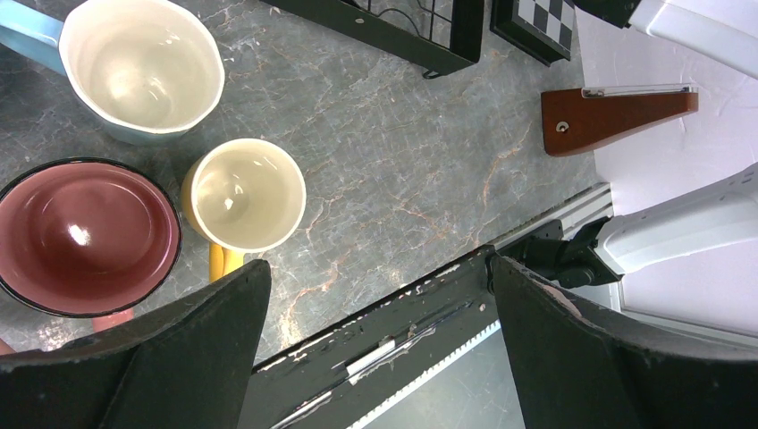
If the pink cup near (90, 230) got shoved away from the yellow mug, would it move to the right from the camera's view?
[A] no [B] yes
[A] no
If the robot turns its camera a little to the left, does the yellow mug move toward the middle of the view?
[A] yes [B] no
[A] yes
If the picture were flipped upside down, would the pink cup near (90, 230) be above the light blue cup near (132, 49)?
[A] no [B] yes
[B] yes
